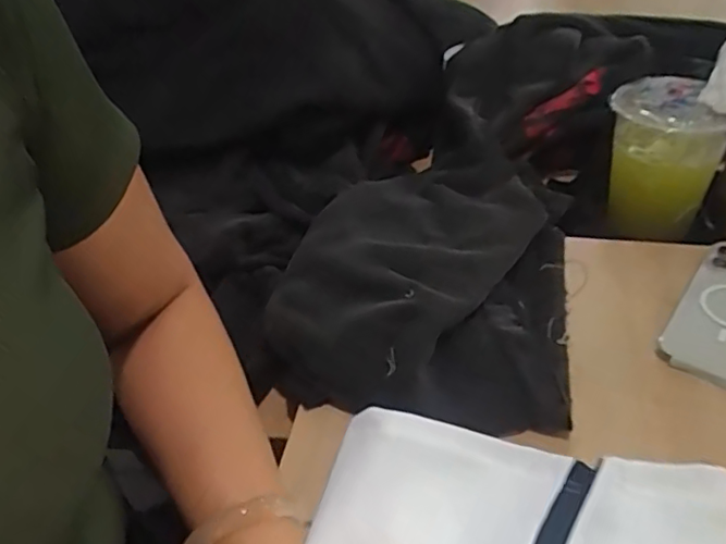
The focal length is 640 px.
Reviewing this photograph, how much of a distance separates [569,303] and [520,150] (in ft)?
0.69

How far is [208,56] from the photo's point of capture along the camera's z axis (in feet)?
2.06

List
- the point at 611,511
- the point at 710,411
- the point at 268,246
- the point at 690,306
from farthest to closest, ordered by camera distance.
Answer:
the point at 268,246 > the point at 690,306 > the point at 710,411 > the point at 611,511

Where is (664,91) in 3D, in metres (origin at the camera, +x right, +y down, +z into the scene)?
(0.292, -0.174, 0.623)

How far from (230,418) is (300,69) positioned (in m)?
0.39

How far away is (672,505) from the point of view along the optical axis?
0.39 metres

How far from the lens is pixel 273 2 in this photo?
0.63m

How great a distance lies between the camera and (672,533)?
37.6 cm

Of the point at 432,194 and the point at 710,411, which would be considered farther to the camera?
the point at 432,194

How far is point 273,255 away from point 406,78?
292 mm

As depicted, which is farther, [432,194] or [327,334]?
[432,194]

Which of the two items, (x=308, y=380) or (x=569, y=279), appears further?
(x=569, y=279)

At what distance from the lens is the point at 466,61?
0.75m

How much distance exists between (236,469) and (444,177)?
0.38 m

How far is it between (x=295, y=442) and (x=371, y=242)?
0.575 ft

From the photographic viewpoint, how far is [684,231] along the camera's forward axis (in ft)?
2.20

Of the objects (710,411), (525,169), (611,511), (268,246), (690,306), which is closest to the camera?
(611,511)

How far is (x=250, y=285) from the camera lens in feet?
1.91

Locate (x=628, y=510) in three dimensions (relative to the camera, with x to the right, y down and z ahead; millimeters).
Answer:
(162, 146, 393)

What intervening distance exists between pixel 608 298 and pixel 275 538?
35.1 centimetres

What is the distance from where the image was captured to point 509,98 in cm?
68.6

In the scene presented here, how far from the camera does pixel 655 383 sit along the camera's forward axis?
0.49m

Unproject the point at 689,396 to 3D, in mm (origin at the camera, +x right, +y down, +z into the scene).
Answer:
(240, 92, 474)
